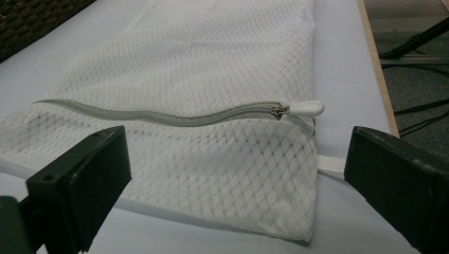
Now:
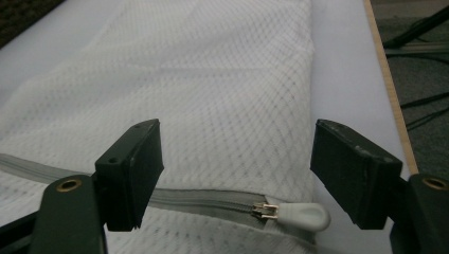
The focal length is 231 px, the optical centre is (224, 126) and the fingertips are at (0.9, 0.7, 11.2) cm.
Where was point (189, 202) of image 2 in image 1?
[223, 117]
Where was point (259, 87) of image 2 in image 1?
[272, 54]
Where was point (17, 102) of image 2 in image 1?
[75, 66]
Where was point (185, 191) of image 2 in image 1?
[219, 113]
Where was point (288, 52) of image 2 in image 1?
[295, 29]
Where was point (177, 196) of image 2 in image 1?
[212, 118]
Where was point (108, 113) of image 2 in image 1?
[150, 74]
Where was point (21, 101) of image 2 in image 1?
[78, 65]
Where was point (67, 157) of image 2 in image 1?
[119, 103]
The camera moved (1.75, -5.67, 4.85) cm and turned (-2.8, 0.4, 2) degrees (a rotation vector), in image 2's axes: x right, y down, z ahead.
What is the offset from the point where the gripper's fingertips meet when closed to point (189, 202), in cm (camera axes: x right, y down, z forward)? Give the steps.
In image 1: (223, 117)
Lens distortion: small
With the camera's turn undone = (223, 117) rotated by (2.8, -0.4, -2) degrees = (221, 106)
Shift in y = 106 − 202 = -96 px
Pixels from centre = 106 − 126 = -20 px
Depth = (focal length × move down − pixels from centre × move ahead) / shift = (231 × (-5.67) − (-20) × 4.85) / (-96) = (-1309.77 − (-97)) / (-96) = -1212.77 / (-96) = 12.6 cm
Right of the camera = (x − centre x) × depth / focal length = (189 − 224) × 12.6 / 231 = -1.9 cm
Down from the camera = (y − centre y) × depth / focal length = (202 − 126) × 12.6 / 231 = 4.1 cm
From the fingertips = (right, down, depth) − fingertips = (-1.9, 4.1, 12.6) − (0.9, 0.7, 11.2) = (-2.8, 3.4, 1.4) cm
Would the fingertips close on that exact spot? no
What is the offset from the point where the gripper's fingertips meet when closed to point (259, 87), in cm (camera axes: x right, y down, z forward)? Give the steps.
In image 1: (272, 54)
Lens distortion: small
With the camera's turn undone = (272, 54) rotated by (2.8, -0.4, -2) degrees = (268, 40)
Shift in y = 40 − 87 = -47 px
Pixels from centre = 40 − 126 = -86 px
Depth = (focal length × move down − pixels from centre × move ahead) / shift = (231 × (-5.67) − (-86) × 4.85) / (-47) = (-1309.77 − (-417.1)) / (-47) = -892.67 / (-47) = 19.0 cm
Right of the camera ≈ 3.0 cm
Down from the camera ≈ -3.3 cm
From the fingertips = (right, down, depth) − fingertips = (3.0, -3.3, 19.0) − (0.9, 0.7, 11.2) = (2.1, -4.0, 7.8) cm
Would the fingertips close on that exact spot? no
